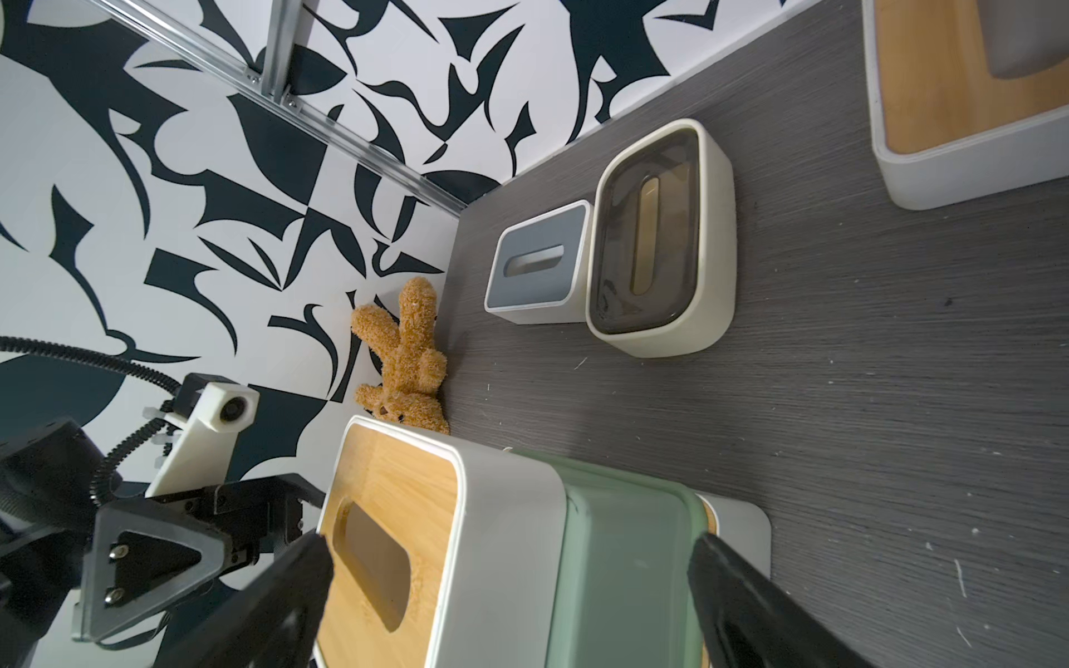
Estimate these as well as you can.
- Which of the plush bunny or the dark lid could the wrist camera touch with a shorter straight move?
[A] the dark lid [B] the plush bunny
- A
- To reach the dark lid starting at the plush bunny, which would be the wrong way to move in the image, left or right?
[A] left [B] right
- A
- Sweeping the dark lid closer to the plush bunny: fingers go on which side of the dark lid, right or left, in the camera view?
[A] right [B] left
- A
- Tearing strips off a print of this image starting at its top, which of the plush bunny or the dark lid is torn away first?
[A] the dark lid [B] the plush bunny
- A
- With image rows numbered from the top starting at zero, is the row number of the dark lid larger than that of the plush bunny?
[A] yes [B] no
- B
